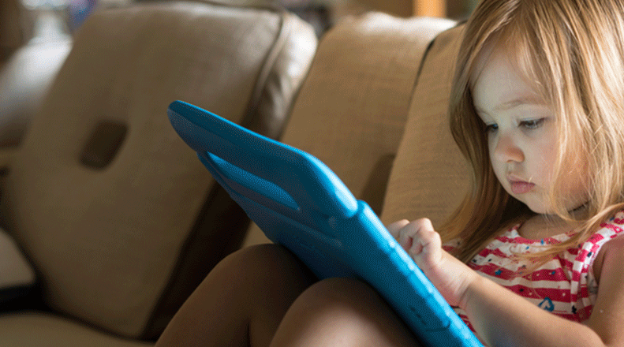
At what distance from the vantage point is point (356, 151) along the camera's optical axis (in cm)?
114

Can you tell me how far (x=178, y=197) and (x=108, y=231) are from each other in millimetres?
139

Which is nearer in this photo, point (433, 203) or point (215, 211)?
point (433, 203)

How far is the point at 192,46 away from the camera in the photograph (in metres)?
1.40

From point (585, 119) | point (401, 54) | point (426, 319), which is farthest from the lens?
point (401, 54)

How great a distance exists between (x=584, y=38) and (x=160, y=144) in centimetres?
76

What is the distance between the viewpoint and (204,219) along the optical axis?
1286 millimetres

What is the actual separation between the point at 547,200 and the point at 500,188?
0.32 ft

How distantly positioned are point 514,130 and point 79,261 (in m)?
0.85

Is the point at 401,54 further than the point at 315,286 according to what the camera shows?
Yes

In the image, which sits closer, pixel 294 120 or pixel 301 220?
pixel 301 220

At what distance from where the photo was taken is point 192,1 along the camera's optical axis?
5.12 feet

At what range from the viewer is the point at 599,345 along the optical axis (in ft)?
2.03

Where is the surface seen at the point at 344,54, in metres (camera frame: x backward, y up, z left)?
(-1.24, 0.17, -0.05)

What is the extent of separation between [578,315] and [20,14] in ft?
10.7

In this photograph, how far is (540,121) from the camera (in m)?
0.76

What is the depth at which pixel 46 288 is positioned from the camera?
1487 mm

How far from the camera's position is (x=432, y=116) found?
981 mm

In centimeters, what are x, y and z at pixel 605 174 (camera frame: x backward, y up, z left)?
(-75, 0, -26)

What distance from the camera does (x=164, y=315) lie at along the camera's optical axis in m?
1.29

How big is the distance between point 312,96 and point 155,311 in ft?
1.29

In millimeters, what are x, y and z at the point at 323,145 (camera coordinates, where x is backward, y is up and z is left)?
(-1165, 38, -17)

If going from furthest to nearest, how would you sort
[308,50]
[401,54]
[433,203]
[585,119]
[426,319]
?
[308,50] → [401,54] → [433,203] → [585,119] → [426,319]
